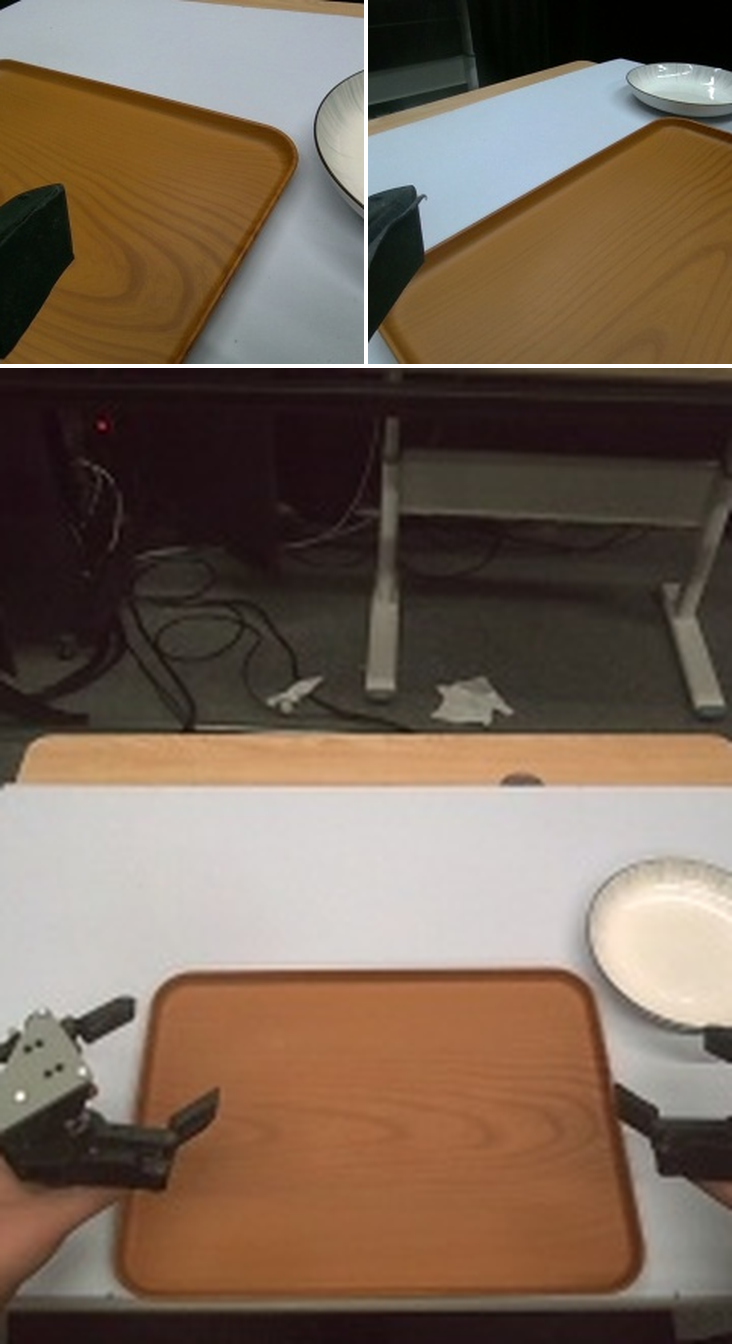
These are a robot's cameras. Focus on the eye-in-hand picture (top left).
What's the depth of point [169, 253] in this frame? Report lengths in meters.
~0.191 meters.

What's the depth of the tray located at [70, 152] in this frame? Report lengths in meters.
~0.269 meters.

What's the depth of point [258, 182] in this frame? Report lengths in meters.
~0.214 meters.

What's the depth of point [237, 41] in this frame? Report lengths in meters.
~0.358 meters.

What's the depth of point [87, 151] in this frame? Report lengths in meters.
~0.267 meters.

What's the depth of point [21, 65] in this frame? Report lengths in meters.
~0.375 meters.

